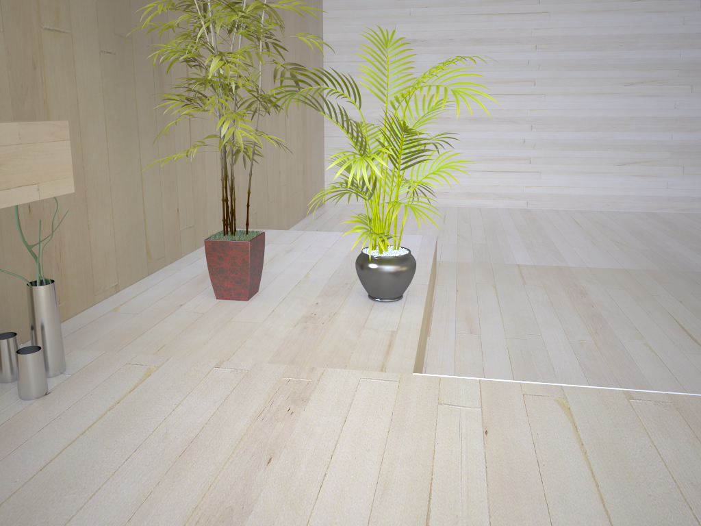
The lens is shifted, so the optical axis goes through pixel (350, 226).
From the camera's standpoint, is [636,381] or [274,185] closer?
[636,381]

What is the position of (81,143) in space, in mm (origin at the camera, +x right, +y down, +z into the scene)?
(-1065, -329, 2402)

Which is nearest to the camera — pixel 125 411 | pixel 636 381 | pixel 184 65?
pixel 125 411

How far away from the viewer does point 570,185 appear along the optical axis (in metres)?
6.35

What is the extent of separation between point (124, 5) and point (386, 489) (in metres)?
2.33

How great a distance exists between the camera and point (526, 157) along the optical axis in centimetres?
638

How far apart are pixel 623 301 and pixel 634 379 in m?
1.05

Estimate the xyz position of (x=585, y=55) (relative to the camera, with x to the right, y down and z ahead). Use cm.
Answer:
(236, -172, 609)

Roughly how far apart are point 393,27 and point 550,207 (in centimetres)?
252

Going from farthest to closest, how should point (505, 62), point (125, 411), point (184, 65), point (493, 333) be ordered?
point (505, 62), point (184, 65), point (493, 333), point (125, 411)

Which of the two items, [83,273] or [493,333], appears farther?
[493,333]

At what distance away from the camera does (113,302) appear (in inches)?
100

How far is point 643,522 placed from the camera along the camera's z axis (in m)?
1.20

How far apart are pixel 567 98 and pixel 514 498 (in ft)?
18.4

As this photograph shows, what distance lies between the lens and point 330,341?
212 centimetres

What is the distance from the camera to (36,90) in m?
2.14

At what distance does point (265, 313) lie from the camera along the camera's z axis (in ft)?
7.92

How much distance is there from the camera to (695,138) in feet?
19.9

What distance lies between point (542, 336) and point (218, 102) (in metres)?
1.82

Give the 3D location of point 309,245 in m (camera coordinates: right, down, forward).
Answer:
(-0.24, 0.11, 3.59)

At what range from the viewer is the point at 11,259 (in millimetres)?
2044

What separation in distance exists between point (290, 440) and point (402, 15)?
5.59 m

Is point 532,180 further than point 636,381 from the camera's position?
Yes
